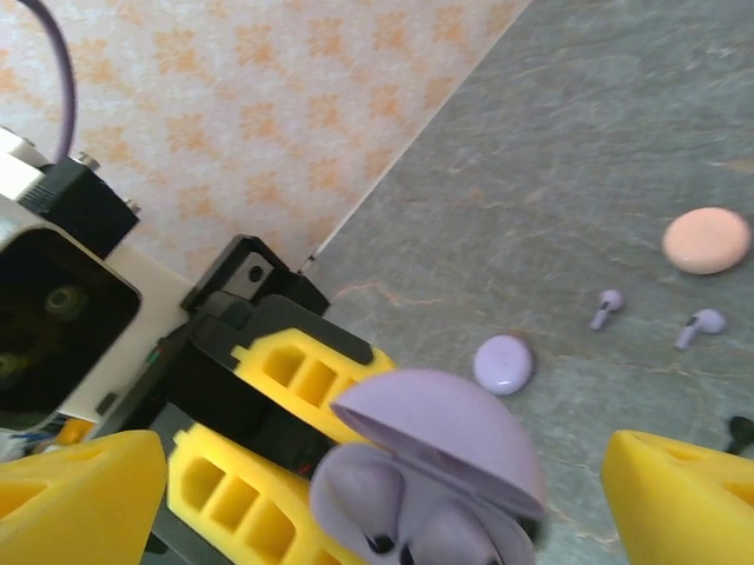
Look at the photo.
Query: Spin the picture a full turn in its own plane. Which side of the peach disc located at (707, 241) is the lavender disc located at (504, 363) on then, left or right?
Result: left
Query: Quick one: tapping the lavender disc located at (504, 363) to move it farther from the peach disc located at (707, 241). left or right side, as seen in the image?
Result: right
